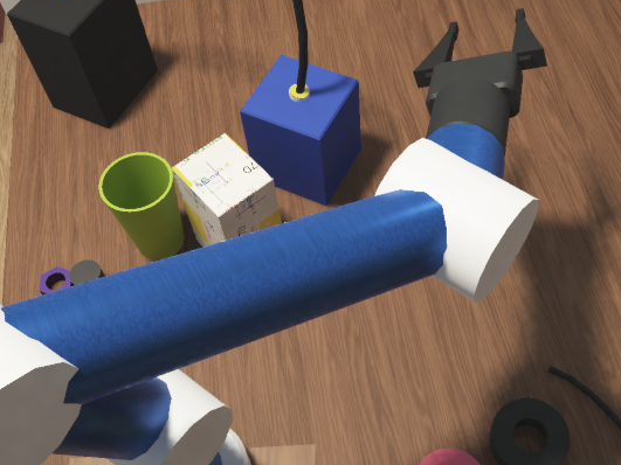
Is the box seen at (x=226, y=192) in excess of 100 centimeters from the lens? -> no
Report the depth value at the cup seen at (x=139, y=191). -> 88.0 centimeters
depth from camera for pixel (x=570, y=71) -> 100.5 centimeters
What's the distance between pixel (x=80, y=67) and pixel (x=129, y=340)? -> 56.4 centimeters
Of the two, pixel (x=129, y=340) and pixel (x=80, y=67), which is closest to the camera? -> pixel (x=129, y=340)
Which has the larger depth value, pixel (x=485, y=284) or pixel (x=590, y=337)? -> pixel (x=590, y=337)
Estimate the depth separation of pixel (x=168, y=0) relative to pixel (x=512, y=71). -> 47.9 centimeters
